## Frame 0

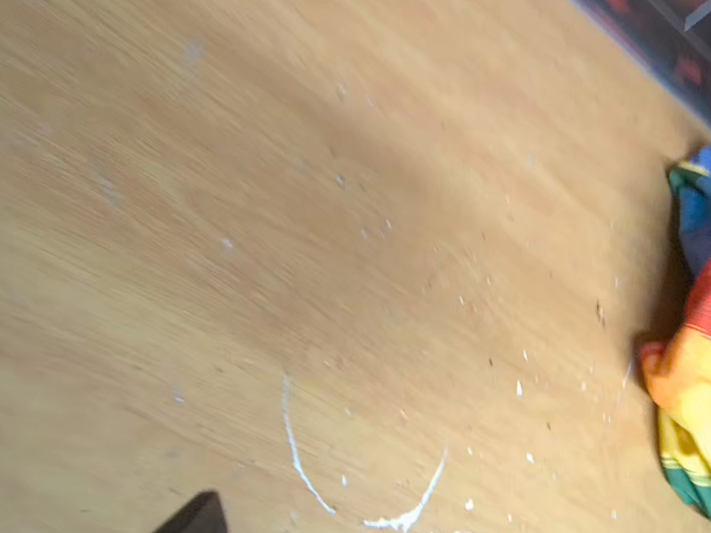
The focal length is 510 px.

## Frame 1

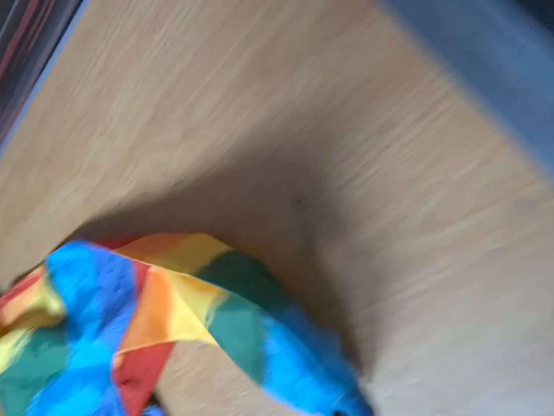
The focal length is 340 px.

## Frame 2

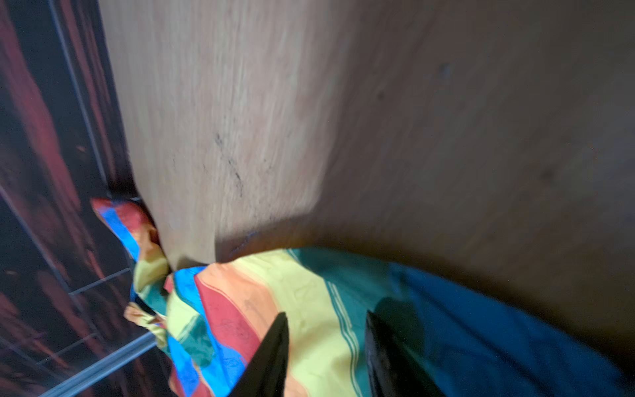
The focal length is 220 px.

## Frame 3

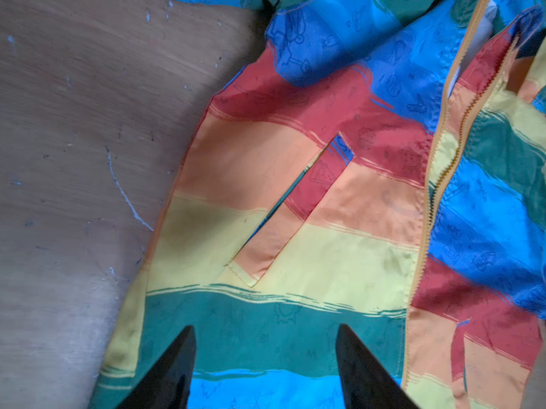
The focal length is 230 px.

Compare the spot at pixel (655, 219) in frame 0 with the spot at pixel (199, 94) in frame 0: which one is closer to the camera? The spot at pixel (199, 94) in frame 0 is in front.
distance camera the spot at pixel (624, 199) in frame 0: Roughly 40.0cm.
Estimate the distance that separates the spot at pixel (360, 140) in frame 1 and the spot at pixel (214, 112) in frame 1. About 12.0cm, straight-line.
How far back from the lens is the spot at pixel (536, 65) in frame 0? Estimated at 40.7cm.
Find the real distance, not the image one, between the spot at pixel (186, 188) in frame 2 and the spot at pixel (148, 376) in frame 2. About 108.7cm.
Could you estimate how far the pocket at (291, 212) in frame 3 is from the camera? I'd estimate 17.9cm.
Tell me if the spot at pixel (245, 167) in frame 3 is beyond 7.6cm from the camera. yes
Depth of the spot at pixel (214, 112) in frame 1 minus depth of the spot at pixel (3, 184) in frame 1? Depth difference is -10.2cm.
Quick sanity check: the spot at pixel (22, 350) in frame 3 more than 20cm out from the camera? no
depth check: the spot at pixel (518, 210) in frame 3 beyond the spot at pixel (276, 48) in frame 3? yes
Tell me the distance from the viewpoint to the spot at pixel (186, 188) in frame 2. Roughly 20.8cm.
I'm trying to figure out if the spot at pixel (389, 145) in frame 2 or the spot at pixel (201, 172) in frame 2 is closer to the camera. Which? Should be the spot at pixel (389, 145) in frame 2.
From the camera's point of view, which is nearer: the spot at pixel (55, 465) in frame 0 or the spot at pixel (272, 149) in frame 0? The spot at pixel (55, 465) in frame 0 is closest.
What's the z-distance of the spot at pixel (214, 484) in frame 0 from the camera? It's 25.2cm away.
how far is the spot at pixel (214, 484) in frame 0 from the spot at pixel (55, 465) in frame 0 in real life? 6.0cm or so.
